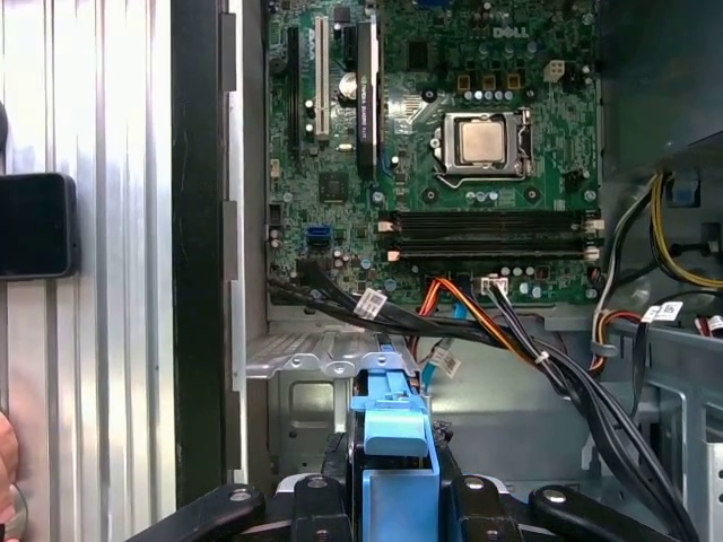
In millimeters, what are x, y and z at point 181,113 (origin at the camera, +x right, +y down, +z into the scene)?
(-70, -63, 172)

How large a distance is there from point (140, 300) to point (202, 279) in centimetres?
20.6

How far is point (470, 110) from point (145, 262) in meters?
0.273

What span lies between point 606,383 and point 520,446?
3.56 inches

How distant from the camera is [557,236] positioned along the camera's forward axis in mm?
323

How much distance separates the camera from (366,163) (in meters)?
0.263

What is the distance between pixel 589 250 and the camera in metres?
0.312

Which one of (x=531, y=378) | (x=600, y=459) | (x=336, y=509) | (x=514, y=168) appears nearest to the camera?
(x=336, y=509)

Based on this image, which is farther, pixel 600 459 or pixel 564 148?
pixel 564 148

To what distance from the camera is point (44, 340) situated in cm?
34.6

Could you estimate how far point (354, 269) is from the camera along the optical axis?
32.6 cm

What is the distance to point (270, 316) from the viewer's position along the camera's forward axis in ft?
1.095

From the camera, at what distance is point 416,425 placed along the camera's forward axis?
12.4cm

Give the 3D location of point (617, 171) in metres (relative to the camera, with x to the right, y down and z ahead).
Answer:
(0.185, -0.076, 0.320)

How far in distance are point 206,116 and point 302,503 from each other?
142mm

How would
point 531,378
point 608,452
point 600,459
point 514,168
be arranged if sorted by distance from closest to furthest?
1. point 608,452
2. point 600,459
3. point 514,168
4. point 531,378

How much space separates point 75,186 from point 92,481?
0.231 metres

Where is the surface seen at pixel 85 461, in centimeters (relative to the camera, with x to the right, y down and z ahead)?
(-21.7, 14.5, 34.7)

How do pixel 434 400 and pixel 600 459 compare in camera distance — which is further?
pixel 434 400

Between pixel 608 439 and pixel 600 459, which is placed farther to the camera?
pixel 600 459

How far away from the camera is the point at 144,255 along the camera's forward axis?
345mm

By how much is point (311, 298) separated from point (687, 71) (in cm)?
25.2

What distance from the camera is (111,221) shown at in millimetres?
346
